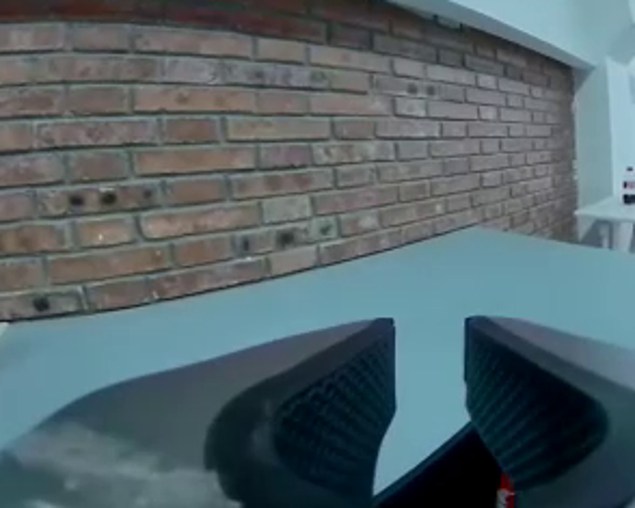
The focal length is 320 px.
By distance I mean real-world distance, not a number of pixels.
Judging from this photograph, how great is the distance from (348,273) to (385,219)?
0.592ft

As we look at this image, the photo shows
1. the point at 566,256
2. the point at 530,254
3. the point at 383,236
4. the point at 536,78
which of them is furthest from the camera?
the point at 536,78

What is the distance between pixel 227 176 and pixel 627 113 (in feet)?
5.74

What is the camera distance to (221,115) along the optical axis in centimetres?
60.8

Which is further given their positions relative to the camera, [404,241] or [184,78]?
[404,241]

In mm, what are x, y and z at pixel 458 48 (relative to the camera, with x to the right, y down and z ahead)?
(404, -606, 776)

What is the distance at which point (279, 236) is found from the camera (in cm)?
71.7

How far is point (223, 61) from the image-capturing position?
1.894 feet

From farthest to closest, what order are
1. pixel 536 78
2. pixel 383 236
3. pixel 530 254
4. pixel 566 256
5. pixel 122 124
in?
pixel 536 78, pixel 383 236, pixel 530 254, pixel 566 256, pixel 122 124

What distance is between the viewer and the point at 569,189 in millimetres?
1190

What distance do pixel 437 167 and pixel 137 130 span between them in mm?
724

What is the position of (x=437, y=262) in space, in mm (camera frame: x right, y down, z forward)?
(266, 28, 720)

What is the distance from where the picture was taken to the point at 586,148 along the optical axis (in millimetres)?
1092

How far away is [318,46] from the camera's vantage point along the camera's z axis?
2.083 ft

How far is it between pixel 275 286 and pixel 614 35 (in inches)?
63.22

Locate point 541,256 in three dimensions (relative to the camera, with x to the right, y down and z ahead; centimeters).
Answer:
(49.4, 3.1, 63.7)

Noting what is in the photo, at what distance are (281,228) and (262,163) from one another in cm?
14.1

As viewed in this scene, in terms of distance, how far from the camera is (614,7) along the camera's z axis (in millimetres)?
726

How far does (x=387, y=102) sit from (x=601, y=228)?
4.161ft

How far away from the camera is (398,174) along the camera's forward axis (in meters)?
0.80

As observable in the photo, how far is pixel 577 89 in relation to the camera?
1.04 m

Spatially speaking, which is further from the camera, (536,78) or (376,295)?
(536,78)

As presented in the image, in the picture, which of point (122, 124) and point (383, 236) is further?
point (383, 236)
